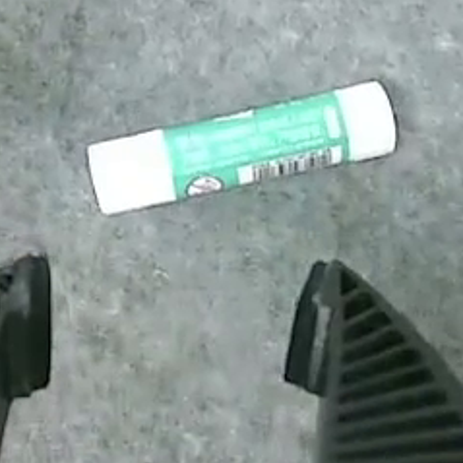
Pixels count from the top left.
Give the true size of the green glue stick along its longest axis. Use a full sentence. -> Physically, the green glue stick is about 8.4 cm in length.
In the real world, how wide is the green glue stick? Use a full sentence. -> The green glue stick measures 2.0 cm across.
Checking: how far is the green glue stick from my camera right now? Use a full sentence. -> Seen from the camera, the green glue stick lies at a depth of 23.5 cm.
